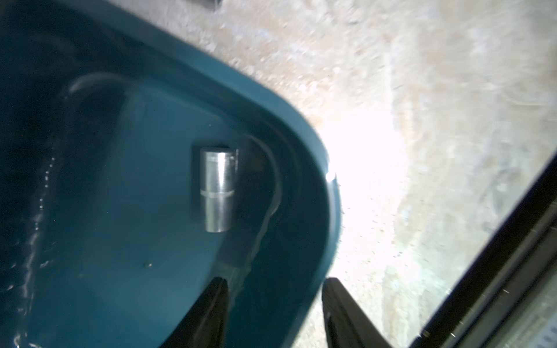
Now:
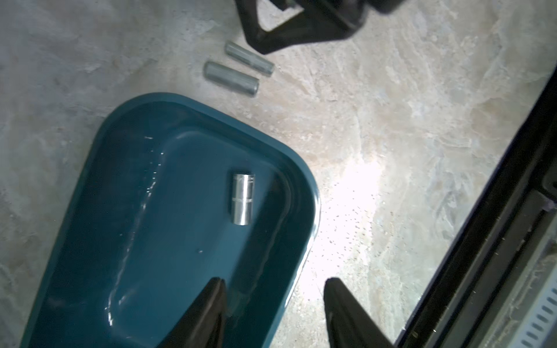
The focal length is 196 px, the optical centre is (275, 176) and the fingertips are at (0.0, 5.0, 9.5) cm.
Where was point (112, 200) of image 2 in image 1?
out of view
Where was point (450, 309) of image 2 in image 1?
[475, 311]
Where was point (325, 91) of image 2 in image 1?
[342, 5]
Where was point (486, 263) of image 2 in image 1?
[525, 259]
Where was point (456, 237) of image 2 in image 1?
[496, 228]
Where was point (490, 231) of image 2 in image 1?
[538, 220]
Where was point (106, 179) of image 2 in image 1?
out of view
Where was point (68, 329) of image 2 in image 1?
out of view
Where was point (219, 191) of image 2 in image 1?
[175, 179]
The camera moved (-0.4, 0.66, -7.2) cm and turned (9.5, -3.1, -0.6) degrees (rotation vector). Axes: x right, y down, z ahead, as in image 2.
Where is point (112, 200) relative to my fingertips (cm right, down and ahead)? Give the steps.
In image 1: out of view, so can't triangulate
Depth by eye ≈ 15.0 cm
Right of the camera = (x - centre x) * depth / focal length = (112 - 275) * 15.0 / 196 = -12.5 cm
Down from the camera = (y - centre y) * depth / focal length = (200 - 176) * 15.0 / 196 = 1.8 cm
Offset = (right, down, depth) - fingertips = (-12.5, 1.8, 15.0) - (0.0, 5.0, 9.5) = (-12.5, -3.2, 5.5) cm
Between the fingers? no
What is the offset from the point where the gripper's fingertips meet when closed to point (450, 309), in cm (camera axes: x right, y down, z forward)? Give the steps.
In image 1: (475, 311)
Lens distortion: small
With the camera's turn undone = (475, 311) rotated by (-9.5, 3.1, 0.6) degrees = (530, 380)
Parallax in x = 530 - 450 = 80 px
Pixels from centre = 530 - 275 = 255 px
Depth = (focal length * move right - pixels from centre * move ahead) / parallax = (196 * (-0.4) - 255 * (-7.2)) / 80 = (-78.4 - (-1836)) / 80 = 1757.6 / 80 = 22.0 cm
Right of the camera ≈ 19.9 cm
Down from the camera ≈ 14.0 cm
Offset = (right, down, depth) - fingertips = (19.9, 14.0, 22.0) - (0.0, 5.0, 9.5) = (19.9, 9.0, 12.5) cm
Between the fingers? no
